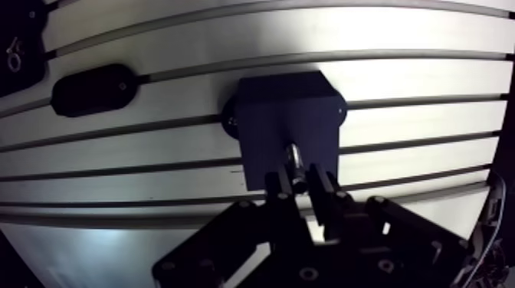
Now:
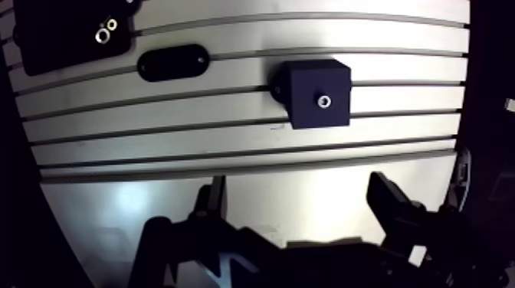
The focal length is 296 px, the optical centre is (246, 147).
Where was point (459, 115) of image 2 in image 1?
[496, 139]
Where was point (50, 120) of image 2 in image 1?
out of view
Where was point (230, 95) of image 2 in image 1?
[171, 129]
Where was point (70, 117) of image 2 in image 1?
[6, 155]
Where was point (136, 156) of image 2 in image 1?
[77, 201]
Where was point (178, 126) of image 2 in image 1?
[116, 167]
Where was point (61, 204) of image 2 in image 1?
[19, 243]
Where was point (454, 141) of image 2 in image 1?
[487, 171]
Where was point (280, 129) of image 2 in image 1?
hidden
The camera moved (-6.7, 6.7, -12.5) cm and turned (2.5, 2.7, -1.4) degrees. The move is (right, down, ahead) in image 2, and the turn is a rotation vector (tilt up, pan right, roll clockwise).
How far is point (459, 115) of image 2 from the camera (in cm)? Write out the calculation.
Same point in image 1: (496, 139)
Lens distortion: too large to triangulate
Depth ≈ 42.2 cm
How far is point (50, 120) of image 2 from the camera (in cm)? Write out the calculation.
Same point in image 1: out of view, so can't triangulate
Depth ≈ 42.9 cm
